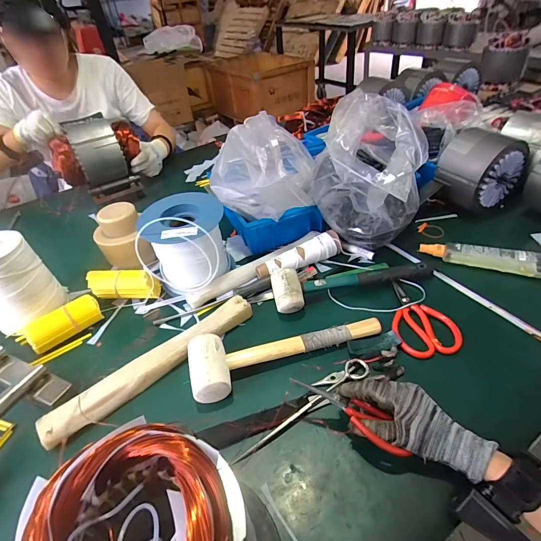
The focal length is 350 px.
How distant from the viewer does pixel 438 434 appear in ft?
1.256

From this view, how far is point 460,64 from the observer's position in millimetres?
1054

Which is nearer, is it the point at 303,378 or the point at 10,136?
the point at 303,378

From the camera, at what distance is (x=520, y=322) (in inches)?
21.14

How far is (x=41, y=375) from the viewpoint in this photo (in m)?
0.507

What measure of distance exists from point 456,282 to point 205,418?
475 mm

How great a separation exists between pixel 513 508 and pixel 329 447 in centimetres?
19.0

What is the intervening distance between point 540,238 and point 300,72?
2.275 meters

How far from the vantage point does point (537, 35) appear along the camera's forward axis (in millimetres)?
1577

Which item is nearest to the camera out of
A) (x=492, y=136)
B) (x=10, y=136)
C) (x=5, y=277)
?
(x=5, y=277)

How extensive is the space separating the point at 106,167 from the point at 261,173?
1.693 ft

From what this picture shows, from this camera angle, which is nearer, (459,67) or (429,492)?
(429,492)

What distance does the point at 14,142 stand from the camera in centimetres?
89.9

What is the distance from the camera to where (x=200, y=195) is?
630 millimetres

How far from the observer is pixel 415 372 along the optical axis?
497mm

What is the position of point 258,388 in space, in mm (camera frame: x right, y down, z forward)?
(-17, 167, 495)

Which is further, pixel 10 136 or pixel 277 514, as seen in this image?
pixel 10 136

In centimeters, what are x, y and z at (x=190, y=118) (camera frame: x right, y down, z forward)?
(-60.2, -115.4, 263.3)

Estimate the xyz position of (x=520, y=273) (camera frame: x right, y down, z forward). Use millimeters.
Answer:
(430, 5, 598)

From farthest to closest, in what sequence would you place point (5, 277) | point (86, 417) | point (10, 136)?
point (10, 136) → point (5, 277) → point (86, 417)

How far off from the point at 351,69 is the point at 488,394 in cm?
259.8

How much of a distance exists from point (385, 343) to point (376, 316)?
5.3 centimetres

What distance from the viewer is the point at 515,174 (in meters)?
0.698
